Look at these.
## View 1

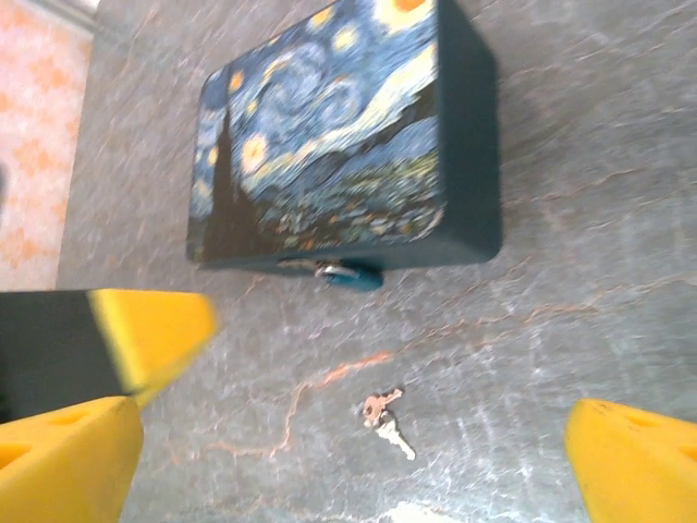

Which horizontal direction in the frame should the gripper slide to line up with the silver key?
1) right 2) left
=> 1
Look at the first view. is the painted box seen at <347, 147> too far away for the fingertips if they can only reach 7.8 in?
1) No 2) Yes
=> 1
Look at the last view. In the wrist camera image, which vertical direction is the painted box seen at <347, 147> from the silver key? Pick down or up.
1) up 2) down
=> 1
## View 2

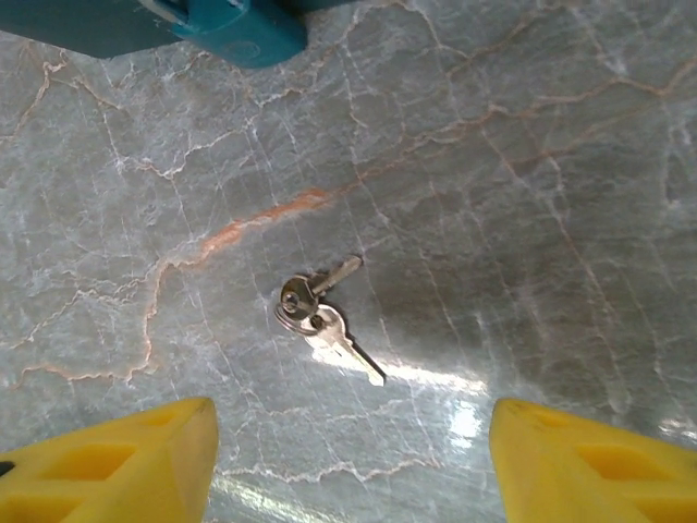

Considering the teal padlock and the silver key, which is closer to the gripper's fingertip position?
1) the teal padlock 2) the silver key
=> 2
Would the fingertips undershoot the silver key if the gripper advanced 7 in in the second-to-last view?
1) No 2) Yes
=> 1
